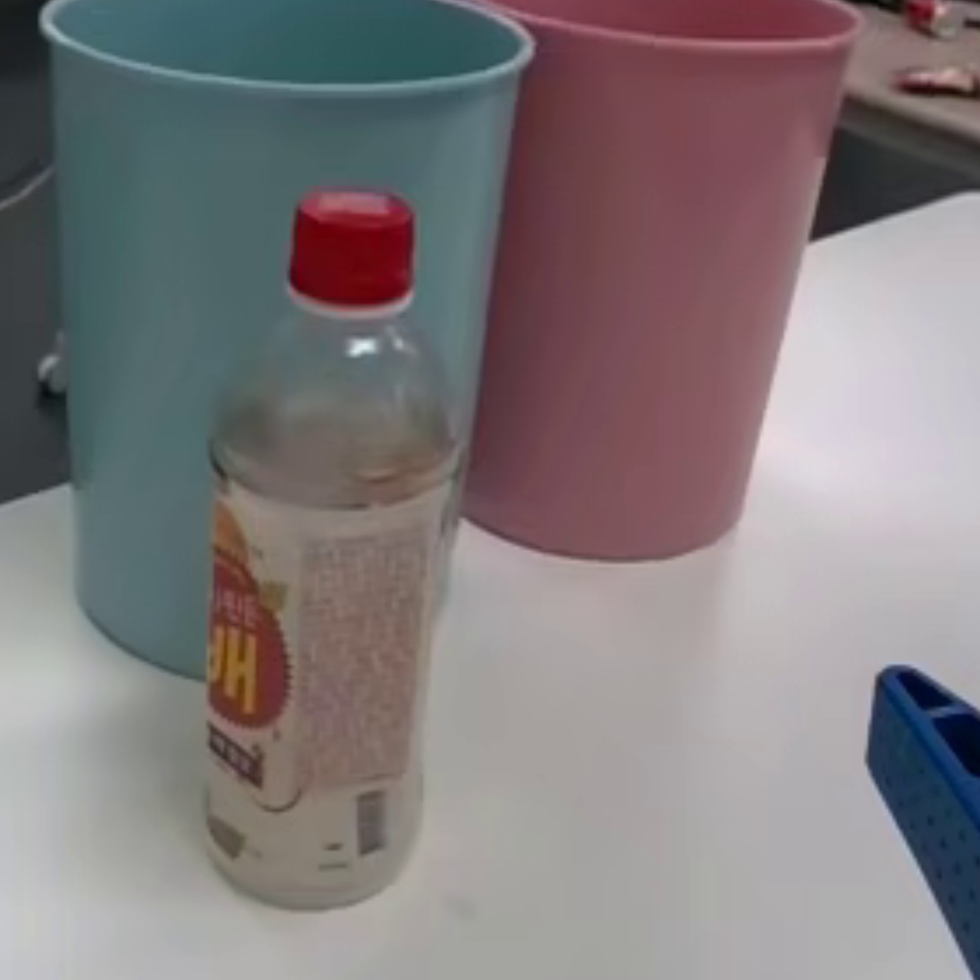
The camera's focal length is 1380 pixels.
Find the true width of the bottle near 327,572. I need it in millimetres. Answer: 65 mm wide.
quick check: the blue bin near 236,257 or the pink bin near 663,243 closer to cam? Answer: The blue bin is nearer.
